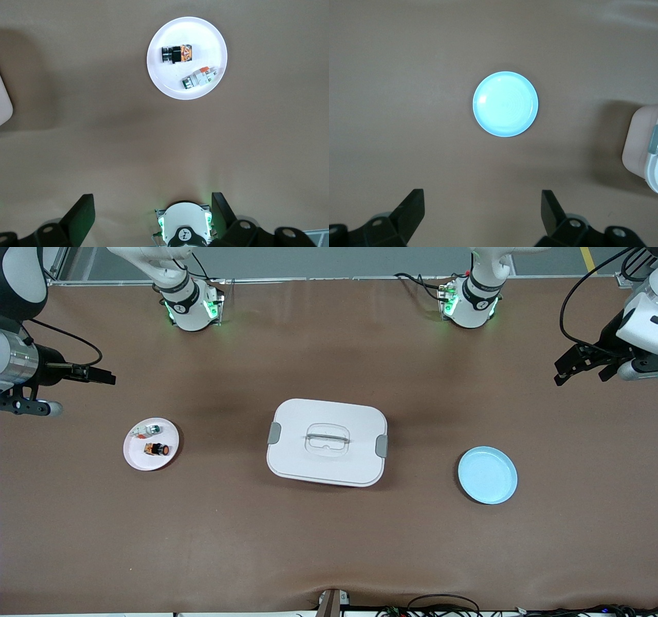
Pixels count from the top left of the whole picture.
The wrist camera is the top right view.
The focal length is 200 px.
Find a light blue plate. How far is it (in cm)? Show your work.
Position in the image: (504, 104)
Edge pixels: (482, 81), (528, 127)
Span in the image = √((528 − 482)² + (127 − 81)²) = 65 px
True span ≈ 18.6 cm
Depth = focal length × true span ÷ span in the image = 200 × 18.6 ÷ 65 = 57.2 cm
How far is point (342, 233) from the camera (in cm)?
9.7
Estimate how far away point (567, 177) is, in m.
0.590
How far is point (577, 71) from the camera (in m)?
0.574
